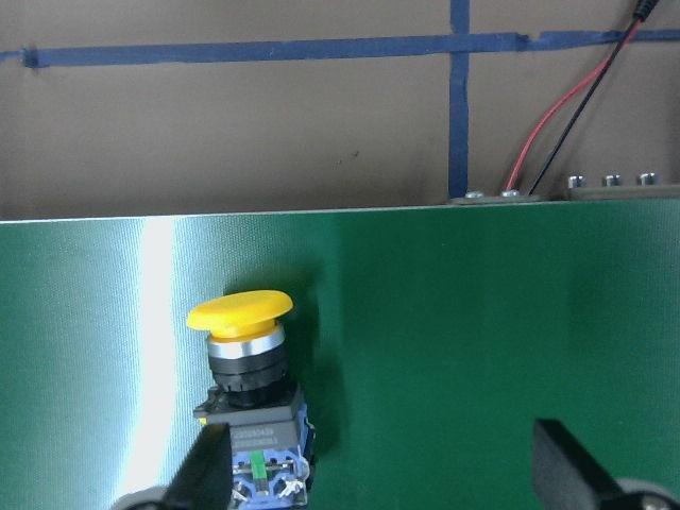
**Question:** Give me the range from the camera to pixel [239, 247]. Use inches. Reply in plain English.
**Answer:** Around 8.0 inches.

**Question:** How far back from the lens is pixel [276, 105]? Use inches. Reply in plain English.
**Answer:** Roughly 10.7 inches from the viewpoint.

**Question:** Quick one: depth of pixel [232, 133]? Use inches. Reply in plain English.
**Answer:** Close to 10.7 inches.

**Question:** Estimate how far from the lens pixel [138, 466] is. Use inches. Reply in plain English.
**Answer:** Roughly 8.3 inches.

